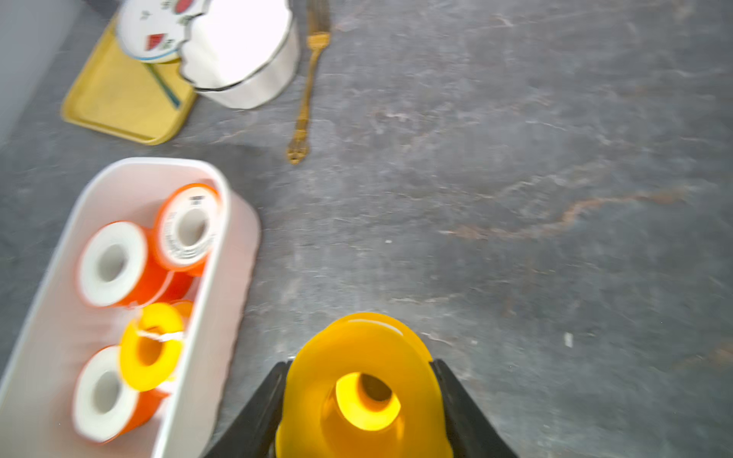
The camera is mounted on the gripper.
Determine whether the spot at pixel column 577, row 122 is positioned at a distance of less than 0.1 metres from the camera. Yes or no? no
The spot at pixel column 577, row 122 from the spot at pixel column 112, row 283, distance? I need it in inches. 16.2 inches
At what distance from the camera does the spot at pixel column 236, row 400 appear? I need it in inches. 8.6 inches
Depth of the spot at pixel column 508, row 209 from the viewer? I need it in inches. 8.3 inches
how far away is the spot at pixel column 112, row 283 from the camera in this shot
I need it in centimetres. 21.4 centimetres
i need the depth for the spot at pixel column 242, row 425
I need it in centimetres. 6.4 centimetres
